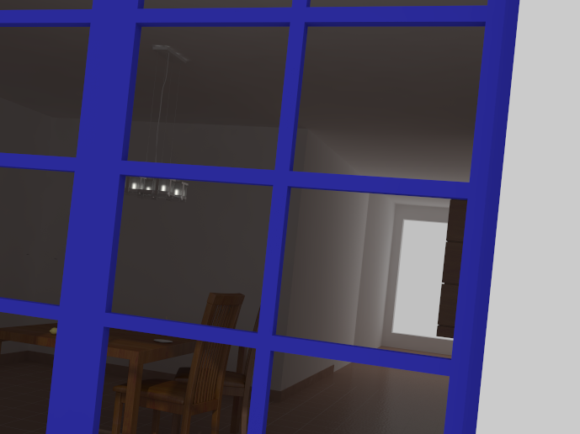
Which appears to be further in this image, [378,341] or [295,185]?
[378,341]

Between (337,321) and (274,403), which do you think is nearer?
(274,403)

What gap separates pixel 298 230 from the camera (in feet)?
22.4

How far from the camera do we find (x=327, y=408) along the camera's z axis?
21.9ft

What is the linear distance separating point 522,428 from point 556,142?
50 centimetres

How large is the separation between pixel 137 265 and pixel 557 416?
6210mm

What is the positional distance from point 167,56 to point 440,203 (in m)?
8.28

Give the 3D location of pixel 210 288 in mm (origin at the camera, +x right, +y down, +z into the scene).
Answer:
(-745, 669, 6967)

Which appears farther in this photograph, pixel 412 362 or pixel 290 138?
pixel 290 138

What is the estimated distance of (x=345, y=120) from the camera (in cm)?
633

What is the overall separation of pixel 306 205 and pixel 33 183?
2.73 meters

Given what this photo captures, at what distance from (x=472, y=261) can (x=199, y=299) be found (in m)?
5.73

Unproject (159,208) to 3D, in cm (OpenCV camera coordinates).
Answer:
(-126, -9, 717)

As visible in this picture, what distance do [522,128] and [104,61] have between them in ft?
2.95

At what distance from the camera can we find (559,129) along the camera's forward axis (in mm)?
1325

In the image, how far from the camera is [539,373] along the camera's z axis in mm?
1297

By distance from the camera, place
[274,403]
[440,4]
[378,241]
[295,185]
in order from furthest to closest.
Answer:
[378,241] > [274,403] > [440,4] > [295,185]

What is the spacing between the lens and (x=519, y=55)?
1.35 m

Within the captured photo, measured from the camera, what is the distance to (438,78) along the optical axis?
4759mm

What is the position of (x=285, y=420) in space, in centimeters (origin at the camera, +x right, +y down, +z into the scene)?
(-3, 164, 595)

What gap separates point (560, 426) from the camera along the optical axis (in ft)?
4.20

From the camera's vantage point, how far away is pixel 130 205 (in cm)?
726

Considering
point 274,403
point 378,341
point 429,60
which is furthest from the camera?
point 378,341
